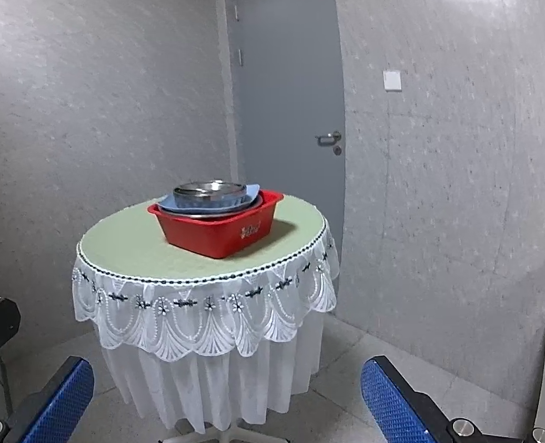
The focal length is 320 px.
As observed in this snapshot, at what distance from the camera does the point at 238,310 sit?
578mm

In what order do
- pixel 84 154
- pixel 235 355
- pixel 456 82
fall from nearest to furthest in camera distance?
pixel 235 355 → pixel 456 82 → pixel 84 154

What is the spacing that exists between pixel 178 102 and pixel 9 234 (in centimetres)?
135.8

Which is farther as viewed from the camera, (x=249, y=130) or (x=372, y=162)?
(x=249, y=130)

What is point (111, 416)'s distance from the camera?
118.3cm

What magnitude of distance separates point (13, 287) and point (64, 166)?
0.770 m

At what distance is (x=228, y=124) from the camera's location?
7.812 feet

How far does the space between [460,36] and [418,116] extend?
47.2cm

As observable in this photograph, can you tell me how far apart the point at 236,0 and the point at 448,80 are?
161.2 cm

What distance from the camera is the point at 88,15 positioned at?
1453 millimetres

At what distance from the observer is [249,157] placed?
2375mm

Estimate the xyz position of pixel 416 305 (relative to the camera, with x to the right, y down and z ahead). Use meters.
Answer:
(0.800, 0.431, 1.630)

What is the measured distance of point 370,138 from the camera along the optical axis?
1637 mm

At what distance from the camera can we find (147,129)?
76.17 inches

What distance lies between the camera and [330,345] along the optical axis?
1.766m

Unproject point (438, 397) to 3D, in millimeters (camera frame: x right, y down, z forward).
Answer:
(880, 841, 1335)

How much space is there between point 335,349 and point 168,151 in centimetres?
161.7

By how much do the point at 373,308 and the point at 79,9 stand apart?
2.507 m

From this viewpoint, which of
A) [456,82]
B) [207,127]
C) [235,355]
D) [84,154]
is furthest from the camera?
[207,127]

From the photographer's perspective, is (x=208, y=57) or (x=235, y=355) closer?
(x=235, y=355)

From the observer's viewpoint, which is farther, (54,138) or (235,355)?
(54,138)

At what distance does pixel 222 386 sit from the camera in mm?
634

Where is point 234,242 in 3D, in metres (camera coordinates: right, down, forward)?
(-0.073, 0.041, 0.638)
